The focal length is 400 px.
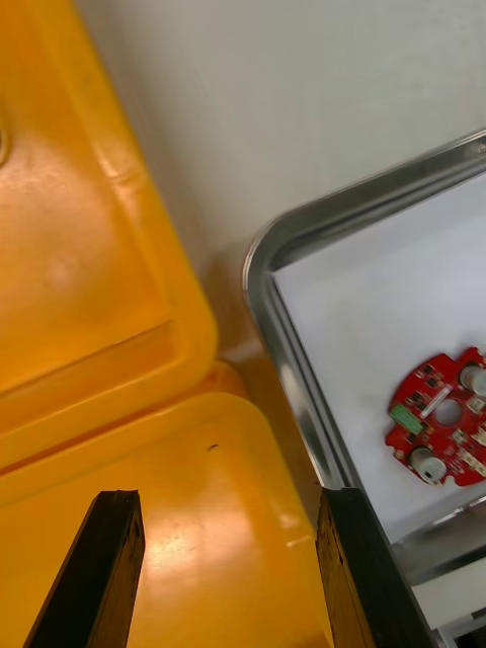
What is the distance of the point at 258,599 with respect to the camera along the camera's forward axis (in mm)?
285

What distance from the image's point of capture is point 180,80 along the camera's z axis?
21.2 centimetres

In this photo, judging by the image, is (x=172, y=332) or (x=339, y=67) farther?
(x=339, y=67)

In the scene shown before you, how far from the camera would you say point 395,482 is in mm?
274

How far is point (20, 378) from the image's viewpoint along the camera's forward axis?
0.236 metres

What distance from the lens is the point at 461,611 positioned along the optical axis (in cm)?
30.1

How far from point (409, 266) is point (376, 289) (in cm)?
2.5

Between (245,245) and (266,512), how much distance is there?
181 mm

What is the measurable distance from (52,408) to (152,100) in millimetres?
166

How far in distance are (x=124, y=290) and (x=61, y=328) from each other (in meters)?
0.043

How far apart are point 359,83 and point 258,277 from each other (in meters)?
0.125

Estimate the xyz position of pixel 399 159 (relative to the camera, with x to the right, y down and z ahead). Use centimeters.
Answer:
(9.7, -9.0, 23.1)

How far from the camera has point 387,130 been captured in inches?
8.93

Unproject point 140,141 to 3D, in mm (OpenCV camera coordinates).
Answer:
(-51, -94, 216)

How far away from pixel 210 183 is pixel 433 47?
147 millimetres

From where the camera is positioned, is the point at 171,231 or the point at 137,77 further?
the point at 137,77

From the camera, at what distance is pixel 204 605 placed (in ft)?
0.923

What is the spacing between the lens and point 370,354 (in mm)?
253

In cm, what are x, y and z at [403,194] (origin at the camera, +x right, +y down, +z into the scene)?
(9.9, -6.9, 23.0)

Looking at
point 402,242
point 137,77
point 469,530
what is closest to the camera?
point 137,77

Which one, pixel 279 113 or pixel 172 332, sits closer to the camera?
pixel 172 332

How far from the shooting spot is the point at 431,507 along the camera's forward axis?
0.280 metres

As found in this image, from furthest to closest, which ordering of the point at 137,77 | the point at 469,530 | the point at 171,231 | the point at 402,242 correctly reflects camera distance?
1. the point at 469,530
2. the point at 402,242
3. the point at 137,77
4. the point at 171,231
